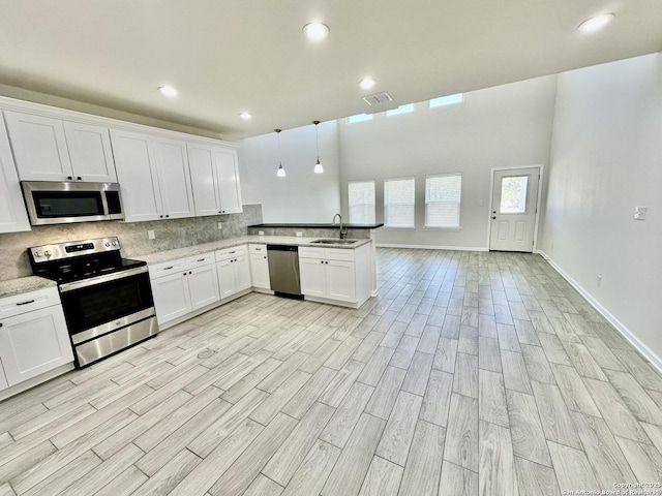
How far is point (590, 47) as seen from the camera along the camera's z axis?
2191 mm

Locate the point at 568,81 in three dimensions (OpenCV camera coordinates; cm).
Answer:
(435, -306, 480)

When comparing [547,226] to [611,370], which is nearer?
[611,370]

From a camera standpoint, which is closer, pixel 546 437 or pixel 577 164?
pixel 546 437

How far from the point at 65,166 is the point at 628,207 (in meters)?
5.69

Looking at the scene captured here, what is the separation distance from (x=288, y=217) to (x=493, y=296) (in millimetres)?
5185

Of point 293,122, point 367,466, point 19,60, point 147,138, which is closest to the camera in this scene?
point 367,466

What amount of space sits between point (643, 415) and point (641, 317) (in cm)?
117

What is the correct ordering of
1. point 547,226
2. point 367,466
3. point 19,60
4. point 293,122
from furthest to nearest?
point 547,226 → point 293,122 → point 19,60 → point 367,466

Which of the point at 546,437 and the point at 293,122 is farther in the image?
the point at 293,122

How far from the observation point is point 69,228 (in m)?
2.79

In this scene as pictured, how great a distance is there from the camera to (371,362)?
2.47 meters

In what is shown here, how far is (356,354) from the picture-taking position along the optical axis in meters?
2.60

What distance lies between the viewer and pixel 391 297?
4047 millimetres

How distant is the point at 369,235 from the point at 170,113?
312 centimetres

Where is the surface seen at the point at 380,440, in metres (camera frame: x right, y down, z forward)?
(0.31, 1.23, 1.67)

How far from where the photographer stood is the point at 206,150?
3877mm

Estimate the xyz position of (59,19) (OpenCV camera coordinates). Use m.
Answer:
(-1.64, -1.39, 1.58)

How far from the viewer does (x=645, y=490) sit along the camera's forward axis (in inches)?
52.5

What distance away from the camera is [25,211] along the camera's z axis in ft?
7.64

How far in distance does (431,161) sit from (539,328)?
5146mm

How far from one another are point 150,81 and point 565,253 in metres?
6.43

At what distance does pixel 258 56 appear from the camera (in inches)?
83.2
